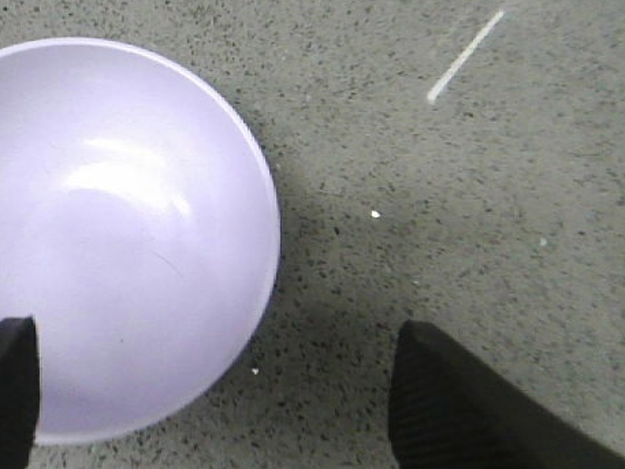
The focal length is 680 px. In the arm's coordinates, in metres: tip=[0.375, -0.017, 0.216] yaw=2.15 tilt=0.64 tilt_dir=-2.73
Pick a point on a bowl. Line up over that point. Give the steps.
Bowl: pixel (71, 183)
Where the gripper would land: (174, 373)
Error right in the picture: about -0.040 m
Error up in the picture: about 0.072 m
Picture right, in the arm's axes = (cos(yaw), sin(yaw)) = (cos(2.15), sin(2.15)) = (-0.547, 0.837)
Picture up, in the arm's axes = (-sin(yaw), cos(yaw)) = (-0.837, -0.547)
Move = error right * picture right + error up * picture up = -0.040 * (-0.547, 0.837) + 0.072 * (-0.837, -0.547) = (-0.038, -0.073) m
Goal = tip + move = (0.375, -0.017) + (-0.038, -0.073) = (0.337, -0.090) m
Distance to move = sqrt((-0.038)^2 + (-0.073)^2) = 0.082 m
Lined up before moving (within 0.02 m)? 0.082 >= 0.02, so no
